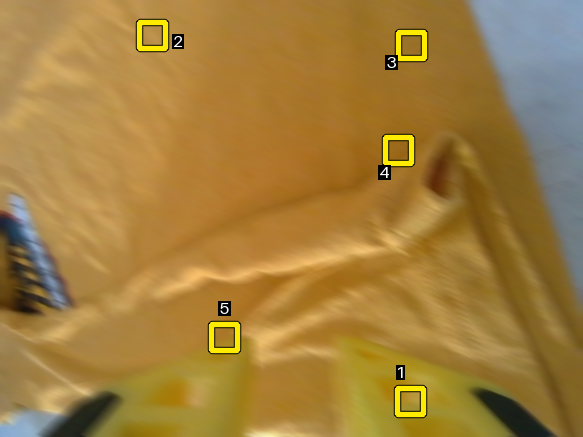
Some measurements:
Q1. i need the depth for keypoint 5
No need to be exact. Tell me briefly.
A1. About 19cm.

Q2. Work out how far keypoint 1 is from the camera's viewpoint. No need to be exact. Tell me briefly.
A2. Estimated at 7cm.

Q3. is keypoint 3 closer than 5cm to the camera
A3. nope

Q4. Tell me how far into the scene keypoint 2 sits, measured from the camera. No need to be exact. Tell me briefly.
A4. Estimated at 17cm.

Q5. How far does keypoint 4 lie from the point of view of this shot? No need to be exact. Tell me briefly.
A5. Its depth is about 12cm.

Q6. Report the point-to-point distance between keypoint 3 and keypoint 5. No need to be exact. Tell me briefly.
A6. Somewhere around 16cm.

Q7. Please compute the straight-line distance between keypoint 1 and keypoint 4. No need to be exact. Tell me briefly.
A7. approx 8cm

